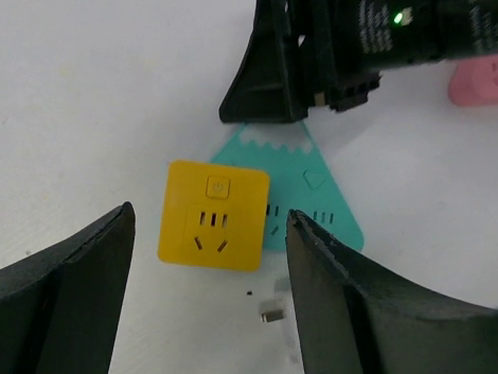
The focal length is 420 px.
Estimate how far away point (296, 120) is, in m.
0.259
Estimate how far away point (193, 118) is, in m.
0.355
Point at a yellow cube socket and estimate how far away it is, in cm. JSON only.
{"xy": [214, 202], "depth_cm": 23.7}
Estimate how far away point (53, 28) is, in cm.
36.5
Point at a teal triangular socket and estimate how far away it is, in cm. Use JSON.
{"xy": [285, 152], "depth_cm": 31.0}
